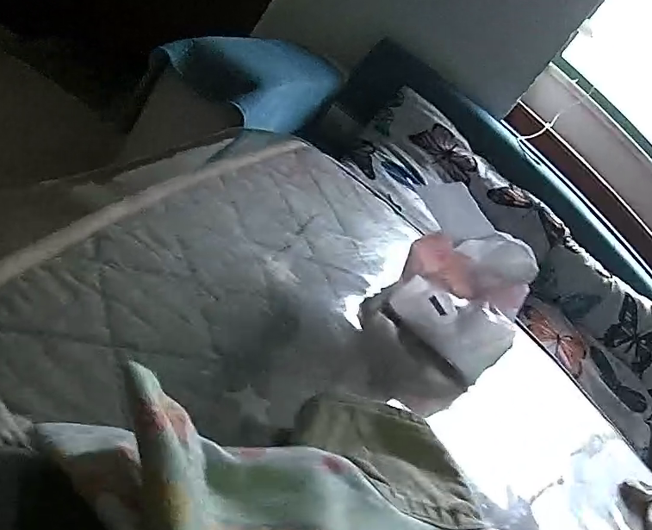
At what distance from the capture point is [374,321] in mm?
421

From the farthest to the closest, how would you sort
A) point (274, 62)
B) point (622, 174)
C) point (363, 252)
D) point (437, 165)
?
point (622, 174), point (437, 165), point (274, 62), point (363, 252)

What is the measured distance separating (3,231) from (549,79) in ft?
7.801

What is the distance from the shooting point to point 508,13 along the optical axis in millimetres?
1789

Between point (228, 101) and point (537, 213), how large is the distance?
0.951 metres

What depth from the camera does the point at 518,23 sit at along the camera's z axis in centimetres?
179.4

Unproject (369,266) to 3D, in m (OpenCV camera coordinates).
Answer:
(0.033, 0.001, 0.484)

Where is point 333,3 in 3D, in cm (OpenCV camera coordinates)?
(5.9, -82.4, 189.7)

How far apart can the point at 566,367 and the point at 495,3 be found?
1068 mm

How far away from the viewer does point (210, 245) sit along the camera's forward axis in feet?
1.198

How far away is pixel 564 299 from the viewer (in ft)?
5.618

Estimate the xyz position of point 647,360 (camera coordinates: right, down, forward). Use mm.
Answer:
(960, 219, 1711)

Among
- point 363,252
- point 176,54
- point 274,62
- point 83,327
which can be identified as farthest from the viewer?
point 274,62

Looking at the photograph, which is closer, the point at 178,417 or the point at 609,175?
the point at 178,417

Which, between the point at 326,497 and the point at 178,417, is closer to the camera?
the point at 178,417

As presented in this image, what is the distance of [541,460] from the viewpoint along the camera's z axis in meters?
0.442

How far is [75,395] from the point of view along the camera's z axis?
0.730 feet

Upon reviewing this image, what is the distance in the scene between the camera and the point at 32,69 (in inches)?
79.31

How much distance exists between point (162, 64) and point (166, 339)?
3.403ft

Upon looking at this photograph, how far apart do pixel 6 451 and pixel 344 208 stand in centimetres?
39.4

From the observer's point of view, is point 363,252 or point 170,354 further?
point 363,252

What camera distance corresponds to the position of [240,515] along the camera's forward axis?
0.188 m

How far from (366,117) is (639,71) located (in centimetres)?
139.5
